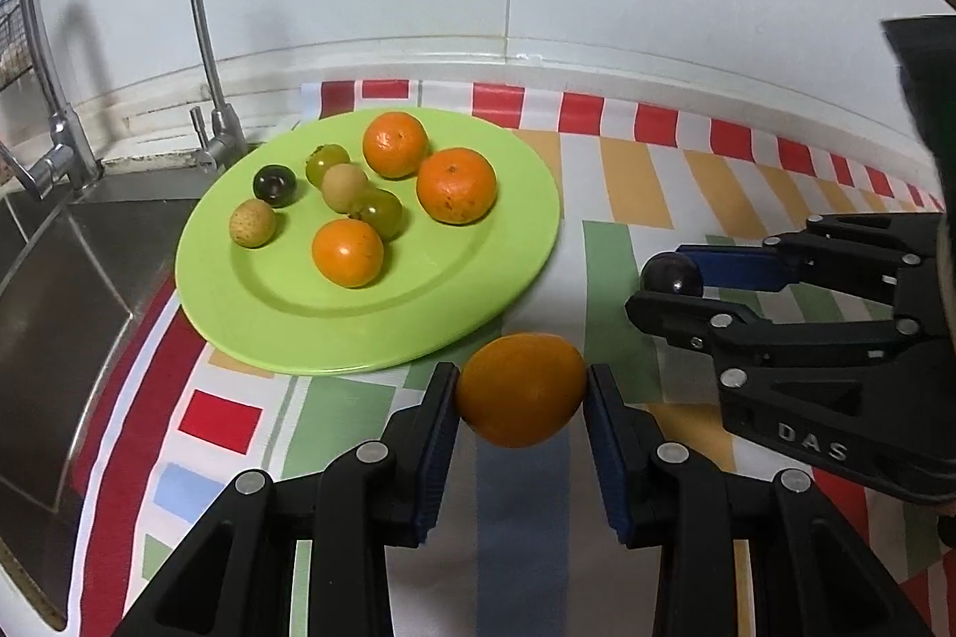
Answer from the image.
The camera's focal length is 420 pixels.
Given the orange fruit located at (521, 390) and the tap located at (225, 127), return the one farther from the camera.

The tap

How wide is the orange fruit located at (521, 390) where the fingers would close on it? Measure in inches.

About 1.4 inches

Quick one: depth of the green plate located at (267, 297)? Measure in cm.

About 17.4 centimetres

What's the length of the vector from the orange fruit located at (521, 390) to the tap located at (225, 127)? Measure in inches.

About 12.2 inches

